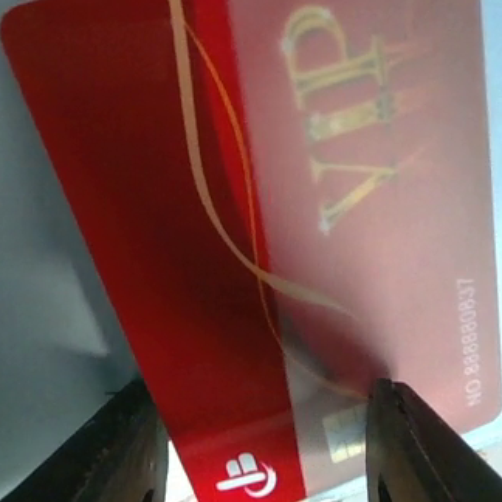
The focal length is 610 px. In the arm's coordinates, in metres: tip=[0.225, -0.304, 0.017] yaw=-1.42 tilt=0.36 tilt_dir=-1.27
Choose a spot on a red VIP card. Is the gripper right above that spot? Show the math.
Red VIP card: at (262, 123)
Spot straight below the gripper: (267, 414)
Gap right in the picture ≈ -0.003 m
Gap up in the picture ≈ 0.048 m
Picture right, in the arm's axes = (cos(yaw), sin(yaw)) = (cos(-1.42), sin(-1.42)) = (0.150, -0.989)
Picture up, in the arm's axes = (-sin(yaw), cos(yaw)) = (0.989, 0.150)
Move = gap right · picture right + gap up · picture up = -0.003 · (0.150, -0.989) + 0.048 · (0.989, 0.150) = (0.047, 0.010) m
Target = tip + move = (0.225, -0.304) + (0.047, 0.010) = (0.272, -0.294) m
Length of the move = √(0.047² + 0.010²) = 0.048 m
Lined up (within 0.02 m)? 0.048 ≥ 0.02, so no
